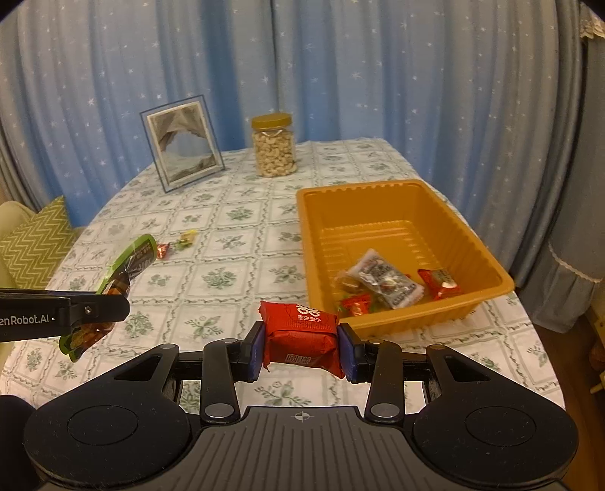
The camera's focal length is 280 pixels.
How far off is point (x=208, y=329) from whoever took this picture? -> 31.4 centimetres
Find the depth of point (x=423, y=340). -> 27.1 centimetres
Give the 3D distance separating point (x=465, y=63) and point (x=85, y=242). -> 118.7 centimetres
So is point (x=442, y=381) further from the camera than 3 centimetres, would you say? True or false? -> true
